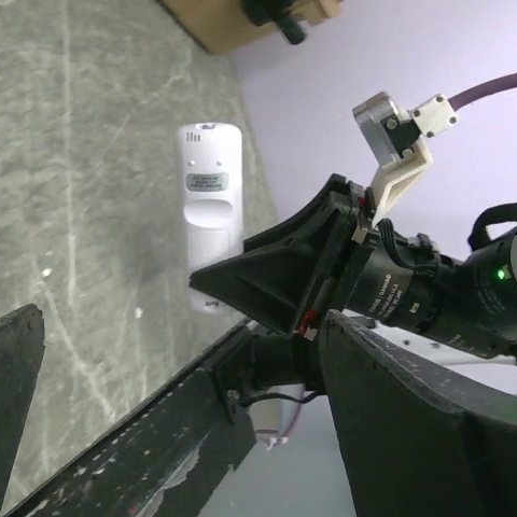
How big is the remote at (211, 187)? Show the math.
True size ≈ 9.2 cm
Edges: (208, 122), (216, 261)
Apparent size = √((216 − 208)² + (261 − 122)²) = 139 px
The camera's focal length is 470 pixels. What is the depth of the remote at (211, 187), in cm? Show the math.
Depth = focal length × true size ÷ apparent size = 470 × 9.2 ÷ 139 = 31.1 cm
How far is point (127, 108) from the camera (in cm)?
48.6
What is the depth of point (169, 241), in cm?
49.7
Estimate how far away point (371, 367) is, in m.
0.10
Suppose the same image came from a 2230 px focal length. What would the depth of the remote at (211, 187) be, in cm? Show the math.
Depth = focal length × true size ÷ apparent size = 2230 × 9.2 ÷ 139 = 147.6 cm
